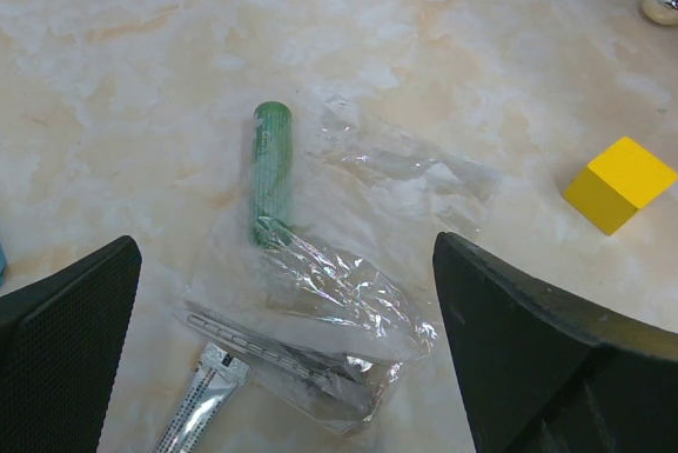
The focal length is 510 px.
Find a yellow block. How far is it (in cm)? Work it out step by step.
Location: (624, 179)
Opposite edges: (597, 158), (640, 207)
Apparent span = sqrt((640 - 597)^2 + (207 - 158)^2) = 65 px
Physical span ≈ 2.4 cm
Depth = focal length * physical span / apparent span = 510 * 2.4 / 65 = 18.8 cm
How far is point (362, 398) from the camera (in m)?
0.180
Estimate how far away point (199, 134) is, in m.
0.253
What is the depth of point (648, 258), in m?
0.205
